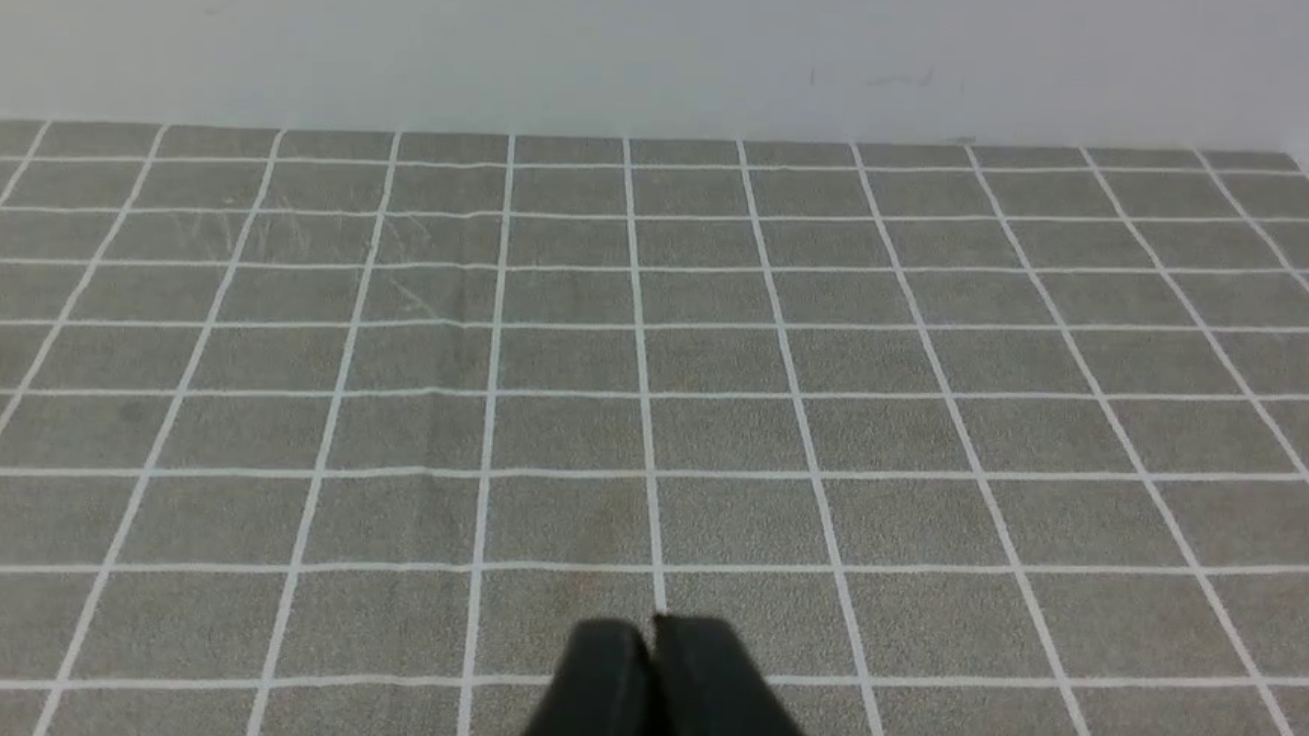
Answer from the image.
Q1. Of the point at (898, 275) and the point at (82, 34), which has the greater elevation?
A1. point at (82, 34)

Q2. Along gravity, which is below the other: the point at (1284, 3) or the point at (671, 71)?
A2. point at (671, 71)

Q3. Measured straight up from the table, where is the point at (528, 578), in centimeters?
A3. 0.0

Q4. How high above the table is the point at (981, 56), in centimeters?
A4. 3.9

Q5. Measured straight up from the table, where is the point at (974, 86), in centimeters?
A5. 2.6

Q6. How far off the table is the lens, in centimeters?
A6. 24.4

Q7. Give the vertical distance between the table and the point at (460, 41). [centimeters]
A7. 3.9

